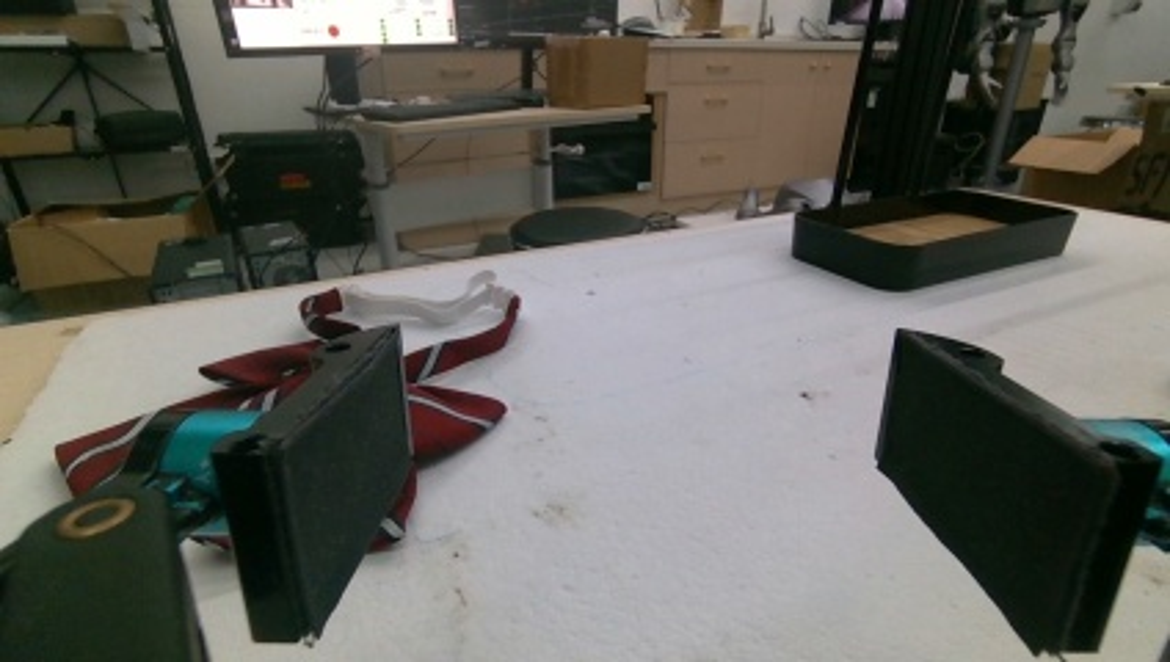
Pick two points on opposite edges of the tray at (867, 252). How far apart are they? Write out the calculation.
Actual span: about 20.0 cm
Edges: (796, 258), (1072, 221)
Span in pixels = sqrt((1072 - 796)^2 + (258 - 221)^2) = 278 px
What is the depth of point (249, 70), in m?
2.503
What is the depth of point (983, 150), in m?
3.117
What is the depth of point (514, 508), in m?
0.196
